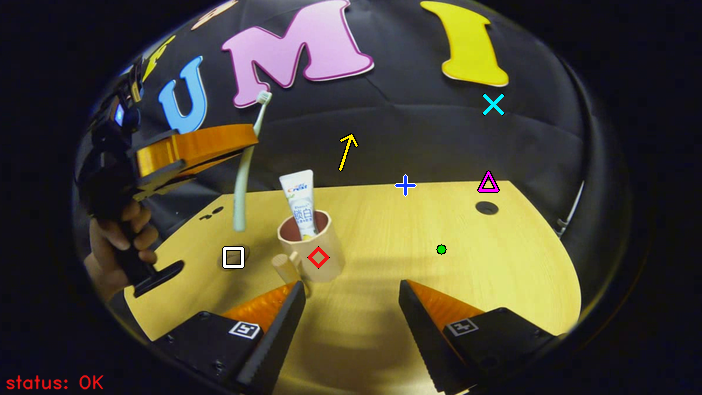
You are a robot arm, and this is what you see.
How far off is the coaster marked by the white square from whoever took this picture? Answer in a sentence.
The camera's distance to the coaster marked by the white square comes out to 338 mm.
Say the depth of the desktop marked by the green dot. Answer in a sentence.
The desktop marked by the green dot is at a depth of 273 mm.
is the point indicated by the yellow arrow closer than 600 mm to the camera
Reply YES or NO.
YES
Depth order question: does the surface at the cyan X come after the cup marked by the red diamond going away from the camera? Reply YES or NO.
YES
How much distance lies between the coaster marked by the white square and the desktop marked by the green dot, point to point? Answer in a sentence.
The actual distance between the coaster marked by the white square and the desktop marked by the green dot is close to 418 mm.
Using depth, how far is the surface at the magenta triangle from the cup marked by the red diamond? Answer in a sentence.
Taking depth into account, the surface at the magenta triangle and the cup marked by the red diamond are 504 mm apart.
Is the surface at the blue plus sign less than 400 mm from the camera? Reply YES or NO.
NO
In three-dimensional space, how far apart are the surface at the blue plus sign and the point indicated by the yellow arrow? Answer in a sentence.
Taking depth into account, the surface at the blue plus sign and the point indicated by the yellow arrow are 212 mm apart.
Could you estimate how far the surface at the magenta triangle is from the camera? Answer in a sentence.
From the viewpoint of this photo, the surface at the magenta triangle is 433 mm away.
